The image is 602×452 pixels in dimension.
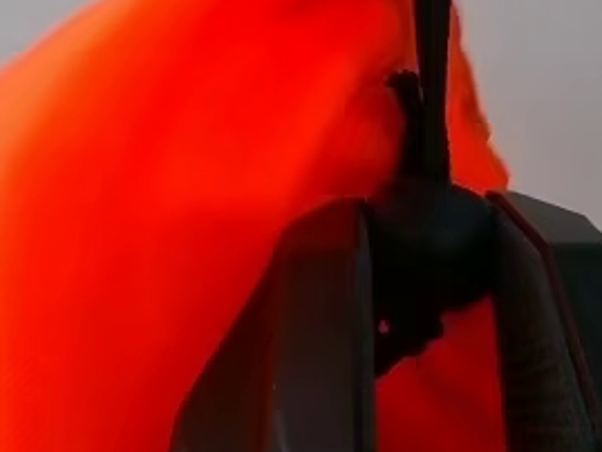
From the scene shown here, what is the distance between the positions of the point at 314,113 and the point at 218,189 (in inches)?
0.58

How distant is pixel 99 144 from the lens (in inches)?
3.60

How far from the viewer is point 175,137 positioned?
0.096 meters

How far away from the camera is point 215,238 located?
0.096 meters

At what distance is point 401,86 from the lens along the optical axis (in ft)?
0.345

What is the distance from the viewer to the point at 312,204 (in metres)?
0.100

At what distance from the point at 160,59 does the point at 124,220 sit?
0.019 m

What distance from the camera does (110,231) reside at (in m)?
0.090

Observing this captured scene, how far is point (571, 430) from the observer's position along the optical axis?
0.066m

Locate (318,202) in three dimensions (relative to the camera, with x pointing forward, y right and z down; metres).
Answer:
(0.101, 0.002, -0.003)

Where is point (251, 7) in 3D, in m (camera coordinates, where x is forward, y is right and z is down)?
(0.101, -0.006, -0.025)

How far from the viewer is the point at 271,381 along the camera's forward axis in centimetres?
6.8

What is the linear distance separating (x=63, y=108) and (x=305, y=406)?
0.143 ft

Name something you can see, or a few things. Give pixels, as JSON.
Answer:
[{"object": "black cord stopper", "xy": [428, 247]}]
